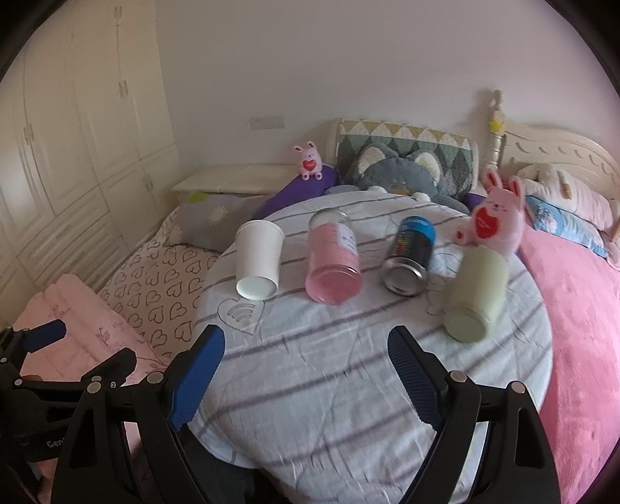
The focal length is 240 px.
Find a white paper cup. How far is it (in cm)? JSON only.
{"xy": [258, 266], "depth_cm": 28.6}
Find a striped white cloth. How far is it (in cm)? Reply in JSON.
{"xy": [329, 368], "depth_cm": 23.0}
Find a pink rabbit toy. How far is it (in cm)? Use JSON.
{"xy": [498, 219], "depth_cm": 29.3}
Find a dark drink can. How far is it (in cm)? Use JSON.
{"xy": [409, 256], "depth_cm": 26.8}
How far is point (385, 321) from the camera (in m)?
0.269
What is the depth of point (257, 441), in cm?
17.9
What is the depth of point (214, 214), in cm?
111.9
